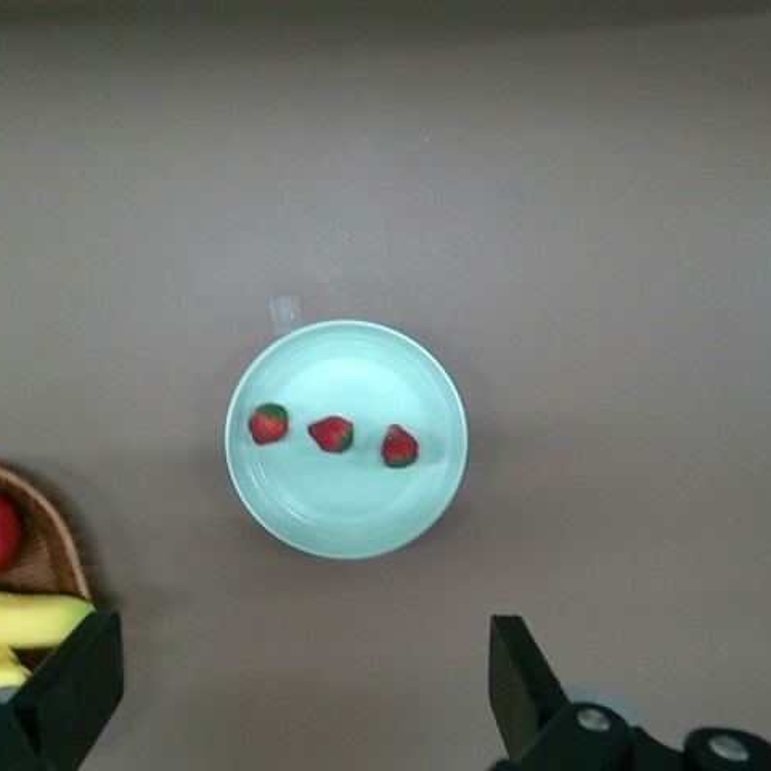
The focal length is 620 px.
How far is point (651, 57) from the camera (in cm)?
51.1
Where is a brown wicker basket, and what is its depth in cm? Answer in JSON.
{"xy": [47, 562], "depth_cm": 52.6}
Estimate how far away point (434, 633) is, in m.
0.545
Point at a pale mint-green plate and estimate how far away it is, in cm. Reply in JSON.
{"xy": [344, 506], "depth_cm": 53.0}
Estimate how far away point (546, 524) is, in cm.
54.1
